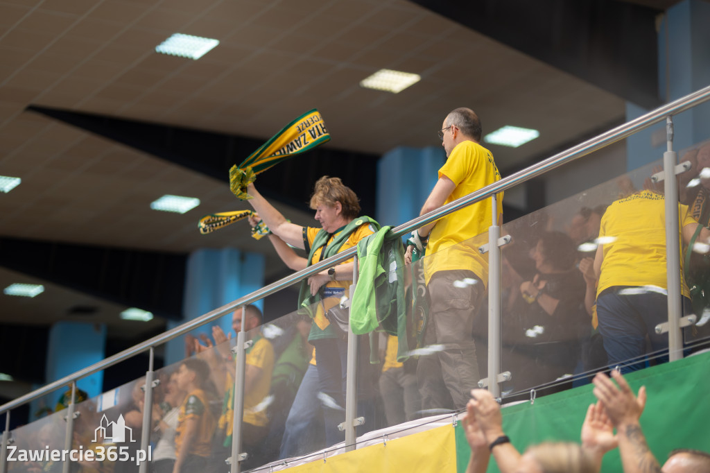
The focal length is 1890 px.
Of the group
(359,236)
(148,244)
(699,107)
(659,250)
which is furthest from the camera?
(148,244)

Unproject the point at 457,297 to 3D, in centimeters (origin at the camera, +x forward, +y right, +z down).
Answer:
(857, 46, 28)

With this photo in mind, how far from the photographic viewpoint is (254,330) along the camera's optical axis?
11258 millimetres

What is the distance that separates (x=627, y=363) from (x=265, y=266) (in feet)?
101

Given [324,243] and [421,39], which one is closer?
[324,243]

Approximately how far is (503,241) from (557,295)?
641 mm

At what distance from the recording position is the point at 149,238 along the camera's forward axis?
3412 centimetres

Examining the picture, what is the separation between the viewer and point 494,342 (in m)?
8.09

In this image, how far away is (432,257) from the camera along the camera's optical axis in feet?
29.0

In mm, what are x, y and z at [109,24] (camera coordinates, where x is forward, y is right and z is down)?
(20351, -2651, -2285)

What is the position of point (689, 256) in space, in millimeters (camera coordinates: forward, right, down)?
(6913, 1226, 75)

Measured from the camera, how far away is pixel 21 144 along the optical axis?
26.0 metres

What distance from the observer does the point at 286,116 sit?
82.0ft

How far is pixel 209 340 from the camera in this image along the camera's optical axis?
1500 centimetres

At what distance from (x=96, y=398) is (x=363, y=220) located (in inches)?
170

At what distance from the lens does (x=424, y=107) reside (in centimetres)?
2440

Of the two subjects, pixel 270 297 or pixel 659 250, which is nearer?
pixel 659 250

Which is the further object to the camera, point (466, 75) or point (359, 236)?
point (466, 75)

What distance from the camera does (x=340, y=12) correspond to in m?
20.0

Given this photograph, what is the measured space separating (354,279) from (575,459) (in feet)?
10.4

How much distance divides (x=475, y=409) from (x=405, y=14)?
518 inches

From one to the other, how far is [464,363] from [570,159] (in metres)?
1.23

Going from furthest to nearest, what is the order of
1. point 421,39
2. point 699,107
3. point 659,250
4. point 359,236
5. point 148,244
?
1. point 148,244
2. point 421,39
3. point 699,107
4. point 359,236
5. point 659,250
